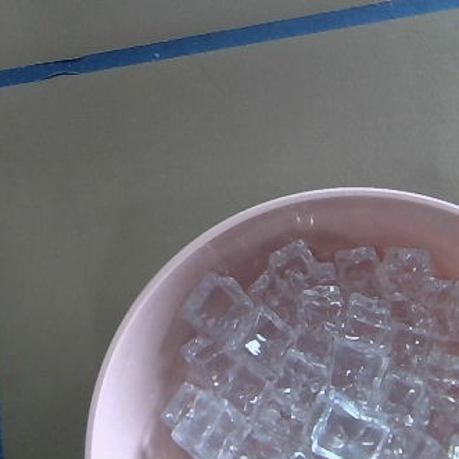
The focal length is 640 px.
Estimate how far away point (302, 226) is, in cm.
27.8
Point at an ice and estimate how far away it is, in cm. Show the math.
Position in the image: (351, 436)
Endpoints: (317, 419), (382, 450)
Size in pixels = sqrt((382 - 317)**2 + (450 - 419)**2) = 72 px
Actual size ~ 2.9 cm
Depth = focal length * actual size / size in pixels = 640 * 2.9 / 72 = 25.8 cm
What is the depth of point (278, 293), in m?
0.298
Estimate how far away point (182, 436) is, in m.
0.285
